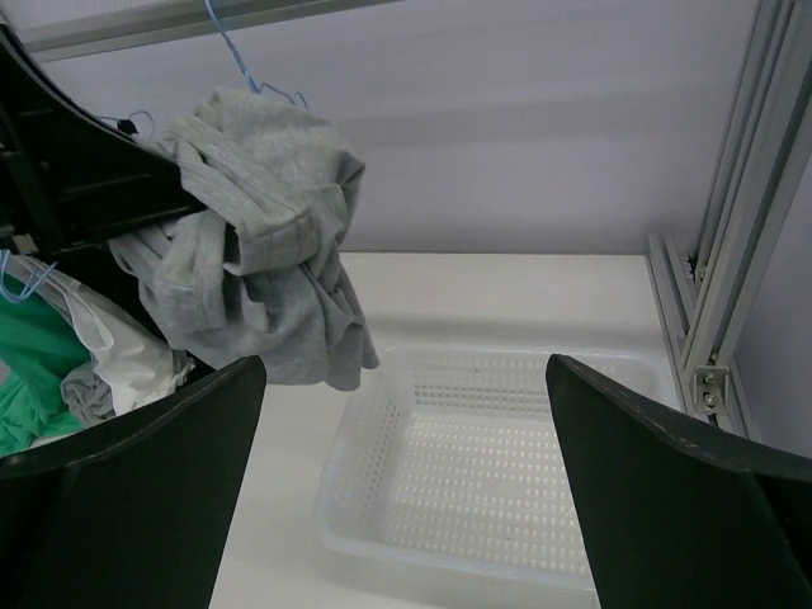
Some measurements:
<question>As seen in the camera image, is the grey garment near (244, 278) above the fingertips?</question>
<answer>yep</answer>
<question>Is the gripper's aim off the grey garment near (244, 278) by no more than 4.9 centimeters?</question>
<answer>nope</answer>
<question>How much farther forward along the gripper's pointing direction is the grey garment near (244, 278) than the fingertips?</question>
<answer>0.103 meters</answer>
